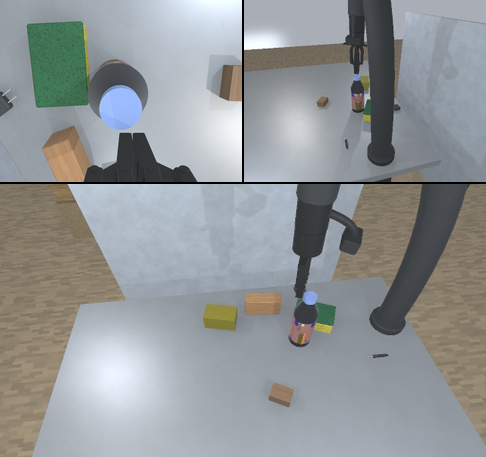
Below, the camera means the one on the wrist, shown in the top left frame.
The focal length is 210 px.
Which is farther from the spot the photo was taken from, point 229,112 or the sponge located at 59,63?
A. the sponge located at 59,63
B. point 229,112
B
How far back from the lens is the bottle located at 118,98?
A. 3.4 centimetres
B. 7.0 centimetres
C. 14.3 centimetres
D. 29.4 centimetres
C
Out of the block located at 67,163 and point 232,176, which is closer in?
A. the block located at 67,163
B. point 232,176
A
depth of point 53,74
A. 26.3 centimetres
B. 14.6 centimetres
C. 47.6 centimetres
A
